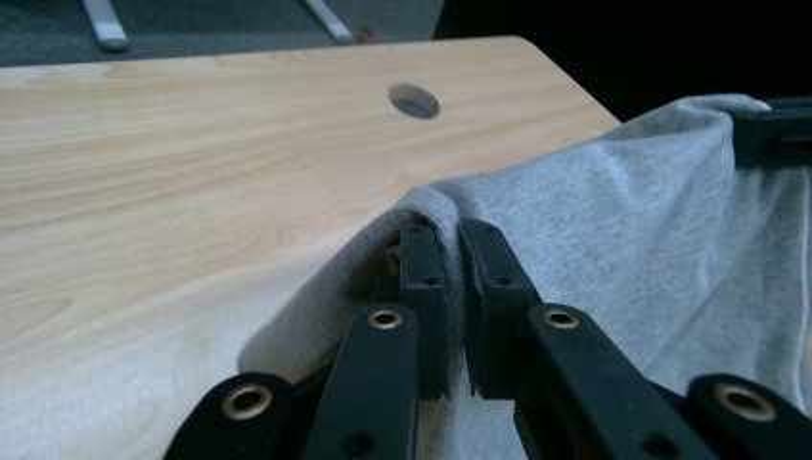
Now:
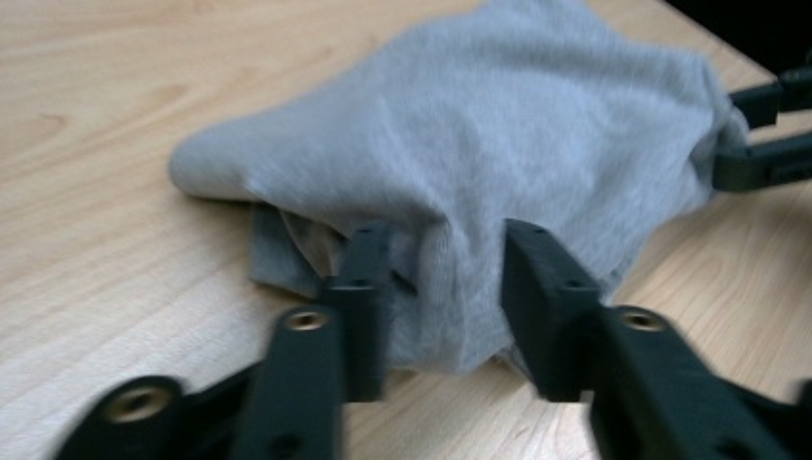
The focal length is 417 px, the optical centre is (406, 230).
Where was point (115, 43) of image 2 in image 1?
[206, 293]
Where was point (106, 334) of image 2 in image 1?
out of view
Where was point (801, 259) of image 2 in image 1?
out of view
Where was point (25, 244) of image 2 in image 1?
out of view
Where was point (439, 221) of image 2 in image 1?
moved
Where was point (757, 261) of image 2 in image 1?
out of view
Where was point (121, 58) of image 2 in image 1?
[210, 313]
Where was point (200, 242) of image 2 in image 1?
out of view
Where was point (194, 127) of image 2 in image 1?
hidden
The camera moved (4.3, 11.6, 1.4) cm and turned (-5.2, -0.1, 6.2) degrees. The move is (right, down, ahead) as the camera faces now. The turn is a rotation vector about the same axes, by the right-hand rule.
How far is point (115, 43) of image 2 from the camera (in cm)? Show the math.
In image 1: (206, 293)
Lens distortion: small
Corrected for the turn = (206, 293) rotated by (5.2, 0.1, -6.2) degrees = (215, 276)
Disparity in y = 276 - 43 = 233 px
Pixels from centre = 276 - 230 = 46 px
Depth = (focal length × move down - pixels from centre × move ahead) / disparity = (417 × 11.6 - 46 × 1.4) / 233 = (4837.2 - 64.4) / 233 = 4772.8 / 233 = 20.5 cm
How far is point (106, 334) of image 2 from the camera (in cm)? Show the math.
In image 1: out of view, so can't triangulate
Estimated depth ≈ 13.2 cm
